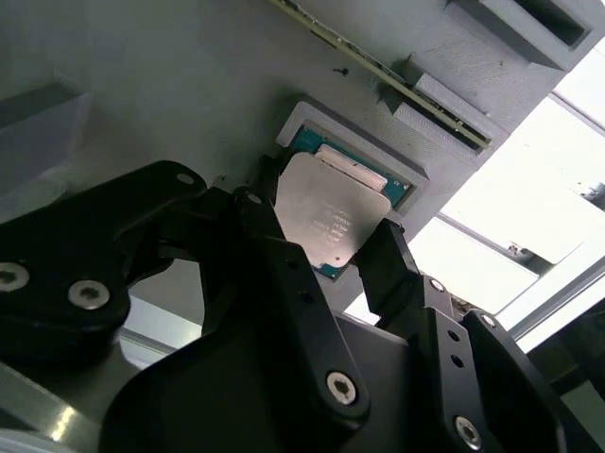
**Question:** From where the camera stands, is point 603,181 or point 14,131 closer?
**Answer:** point 14,131

**Question:** depth from camera for the flat silvery-grey square cpu @ 326,212
**Answer:** about 146 millimeters

**Question:** I want to know how far point 313,281 is from the camera.
**Answer:** about 88 millimeters

**Question:** Is the camera closer to point 44,109 than to point 514,19? Yes or no?
**Answer:** no

**Question:** If you stretched a string from the flat silvery-grey square cpu @ 326,212 straight to point 590,339, how long would it be?
**Answer:** about 1581 millimeters

**Question:** Can you tell if point 590,339 is closer to the camera than point 127,252? Yes or no?
**Answer:** no

